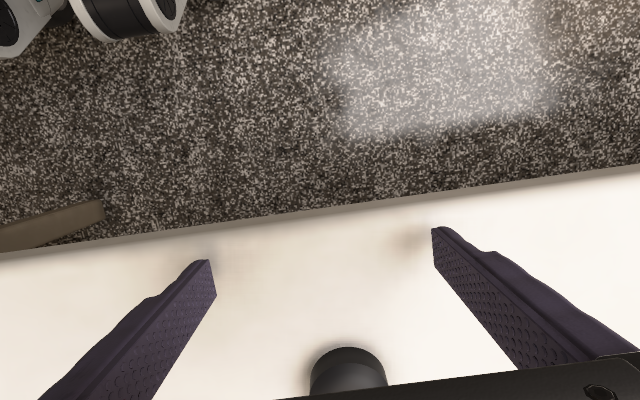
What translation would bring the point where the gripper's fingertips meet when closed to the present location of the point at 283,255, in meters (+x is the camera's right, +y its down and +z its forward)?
(-0.024, -0.001, 0.019)

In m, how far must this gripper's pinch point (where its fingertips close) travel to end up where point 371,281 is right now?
0.042

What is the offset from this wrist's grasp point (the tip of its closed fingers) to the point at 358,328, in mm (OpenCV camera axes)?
(25, 49, 28)

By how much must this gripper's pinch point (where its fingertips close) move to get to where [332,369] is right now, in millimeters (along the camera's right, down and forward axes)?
(7, 69, 13)

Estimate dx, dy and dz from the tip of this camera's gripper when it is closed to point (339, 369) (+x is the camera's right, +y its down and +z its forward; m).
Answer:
(0.011, 0.068, 0.012)

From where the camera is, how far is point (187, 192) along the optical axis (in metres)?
0.968

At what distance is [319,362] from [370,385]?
3.6 centimetres

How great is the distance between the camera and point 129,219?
0.984m

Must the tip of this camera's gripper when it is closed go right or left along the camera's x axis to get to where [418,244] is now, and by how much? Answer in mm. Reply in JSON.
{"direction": "right", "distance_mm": 61}

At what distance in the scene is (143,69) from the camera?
90.6 cm

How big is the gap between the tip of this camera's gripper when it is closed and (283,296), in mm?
44

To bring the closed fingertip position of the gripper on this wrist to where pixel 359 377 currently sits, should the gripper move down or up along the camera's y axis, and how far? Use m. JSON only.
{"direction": "down", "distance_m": 0.072}

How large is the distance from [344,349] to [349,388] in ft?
0.080

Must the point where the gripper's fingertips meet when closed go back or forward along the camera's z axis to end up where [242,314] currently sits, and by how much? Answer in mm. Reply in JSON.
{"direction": "forward", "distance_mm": 27}

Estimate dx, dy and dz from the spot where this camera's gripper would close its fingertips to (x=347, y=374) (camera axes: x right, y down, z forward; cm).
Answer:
(1.6, 7.1, 1.0)

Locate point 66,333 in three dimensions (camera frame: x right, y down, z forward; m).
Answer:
(-0.170, 0.089, 0.235)

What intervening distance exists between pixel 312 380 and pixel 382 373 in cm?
4.5

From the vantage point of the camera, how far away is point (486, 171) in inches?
37.55

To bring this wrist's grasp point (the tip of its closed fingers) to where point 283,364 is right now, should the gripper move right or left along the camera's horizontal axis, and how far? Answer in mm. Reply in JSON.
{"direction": "left", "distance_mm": 26}

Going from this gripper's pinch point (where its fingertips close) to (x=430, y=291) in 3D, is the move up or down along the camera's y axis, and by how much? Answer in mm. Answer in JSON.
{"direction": "down", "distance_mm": 23}
